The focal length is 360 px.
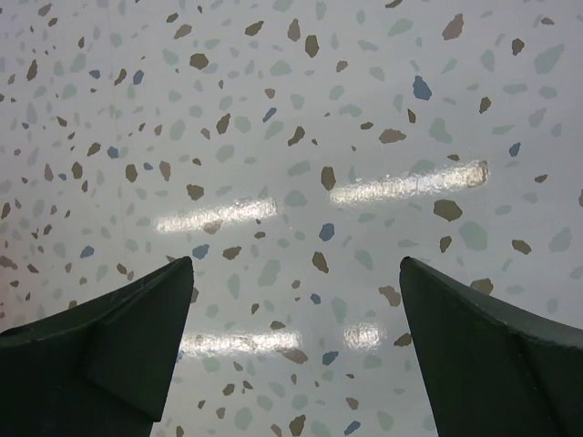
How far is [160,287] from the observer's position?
4.51 inches

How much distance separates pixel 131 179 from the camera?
0.359m

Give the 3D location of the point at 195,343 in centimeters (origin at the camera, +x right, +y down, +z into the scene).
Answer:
(-9.6, 11.1, 33.1)

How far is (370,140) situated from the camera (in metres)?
0.295

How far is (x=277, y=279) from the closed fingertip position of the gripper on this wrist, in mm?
166

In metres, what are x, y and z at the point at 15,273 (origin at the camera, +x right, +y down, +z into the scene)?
(-0.319, 0.056, 0.397)

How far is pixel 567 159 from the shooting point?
25.4 cm

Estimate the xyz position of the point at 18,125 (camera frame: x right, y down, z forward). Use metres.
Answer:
(-0.322, -0.114, 0.407)

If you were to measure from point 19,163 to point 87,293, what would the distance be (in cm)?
17.7

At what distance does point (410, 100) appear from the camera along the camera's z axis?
287 millimetres

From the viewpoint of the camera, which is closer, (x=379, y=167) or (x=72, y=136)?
(x=379, y=167)

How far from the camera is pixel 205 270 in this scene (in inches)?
13.04

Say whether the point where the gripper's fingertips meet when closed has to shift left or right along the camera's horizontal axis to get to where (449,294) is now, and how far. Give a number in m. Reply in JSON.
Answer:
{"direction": "right", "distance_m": 0.044}

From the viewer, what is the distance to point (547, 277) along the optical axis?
0.255m

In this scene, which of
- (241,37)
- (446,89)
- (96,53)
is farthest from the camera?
(96,53)

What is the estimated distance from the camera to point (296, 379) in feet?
0.992

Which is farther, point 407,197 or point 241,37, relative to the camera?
point 241,37

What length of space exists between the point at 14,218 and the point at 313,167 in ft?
1.155

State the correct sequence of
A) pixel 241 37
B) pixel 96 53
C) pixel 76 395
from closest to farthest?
1. pixel 76 395
2. pixel 241 37
3. pixel 96 53

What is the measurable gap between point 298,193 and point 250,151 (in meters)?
0.060

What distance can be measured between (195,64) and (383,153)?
0.663 ft

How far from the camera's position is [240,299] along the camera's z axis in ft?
1.049

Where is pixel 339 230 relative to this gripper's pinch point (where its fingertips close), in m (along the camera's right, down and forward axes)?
(0.035, -0.012, 0.149)

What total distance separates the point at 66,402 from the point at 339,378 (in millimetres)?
254

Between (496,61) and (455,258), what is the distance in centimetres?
15.4

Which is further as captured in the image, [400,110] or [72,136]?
[72,136]

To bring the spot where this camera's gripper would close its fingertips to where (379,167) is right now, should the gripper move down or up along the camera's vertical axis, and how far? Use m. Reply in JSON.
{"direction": "up", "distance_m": 0.064}
